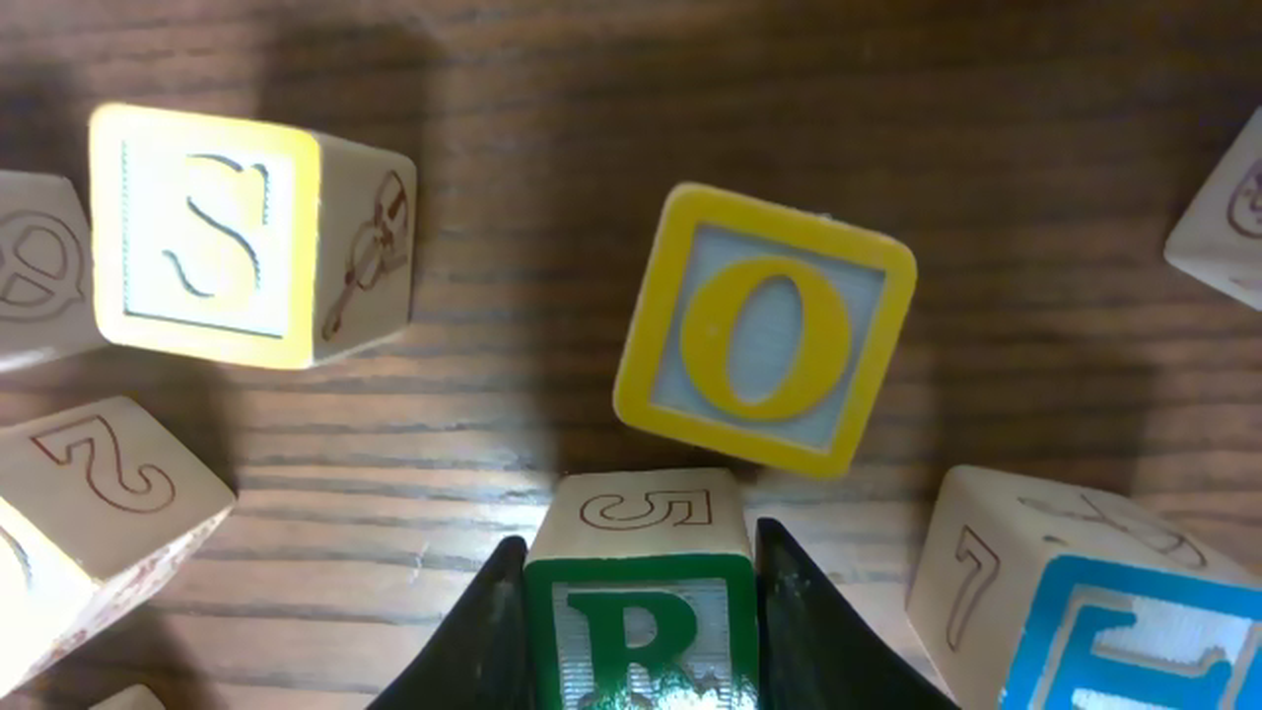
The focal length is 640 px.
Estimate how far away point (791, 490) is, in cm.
10.9
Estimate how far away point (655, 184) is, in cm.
10.2
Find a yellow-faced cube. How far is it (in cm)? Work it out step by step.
Position in the image: (777, 286)
Opposite edges: (639, 296), (885, 367)
Size in the image = √((885 − 639)² + (367 − 296)²) = 256 px
Actual size ≈ 3.0 cm
Distance = focal length × actual size / size in the image = 640 × 3.0 / 256 = 7.5 cm
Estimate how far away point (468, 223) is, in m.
0.106
